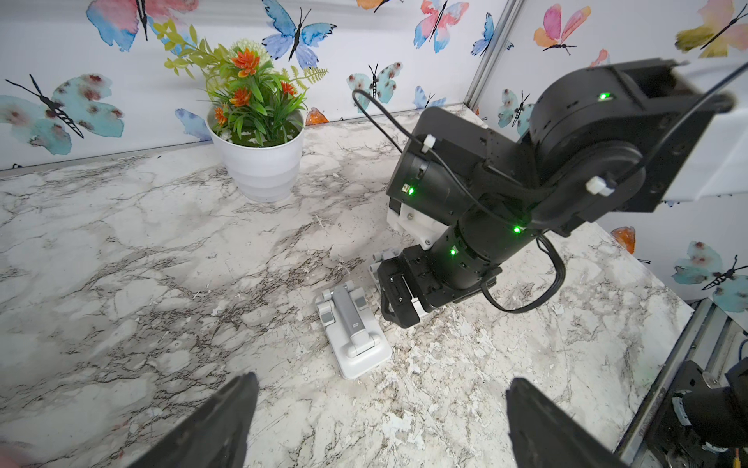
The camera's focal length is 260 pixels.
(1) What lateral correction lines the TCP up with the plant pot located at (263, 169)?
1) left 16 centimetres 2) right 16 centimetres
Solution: 1
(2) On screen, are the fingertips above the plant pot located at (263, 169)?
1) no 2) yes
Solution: 1
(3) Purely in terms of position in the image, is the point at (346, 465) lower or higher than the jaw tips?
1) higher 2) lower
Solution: 2
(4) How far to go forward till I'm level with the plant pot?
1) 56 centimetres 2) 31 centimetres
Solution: 2
